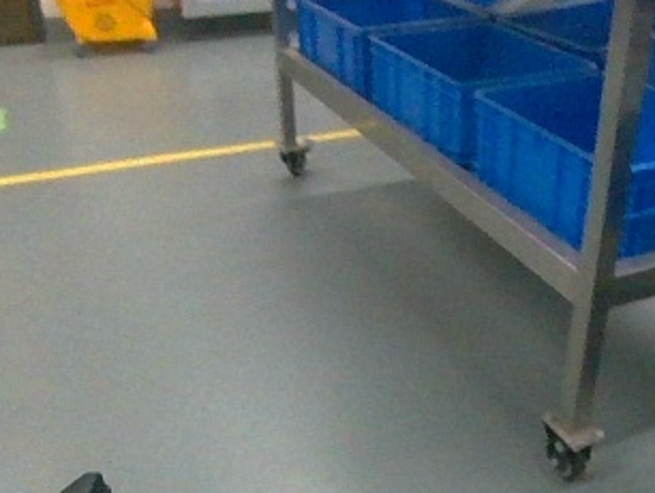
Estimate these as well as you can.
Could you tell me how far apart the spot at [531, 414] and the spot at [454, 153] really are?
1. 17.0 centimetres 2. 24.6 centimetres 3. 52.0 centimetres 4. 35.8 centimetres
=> 3
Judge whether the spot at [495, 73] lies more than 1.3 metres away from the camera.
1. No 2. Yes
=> 2
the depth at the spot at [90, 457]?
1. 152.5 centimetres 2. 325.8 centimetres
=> 1
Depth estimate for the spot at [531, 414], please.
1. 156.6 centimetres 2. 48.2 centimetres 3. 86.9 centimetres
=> 1
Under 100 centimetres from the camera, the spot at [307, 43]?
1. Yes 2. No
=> 2
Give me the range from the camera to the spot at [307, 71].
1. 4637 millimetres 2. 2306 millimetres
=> 2
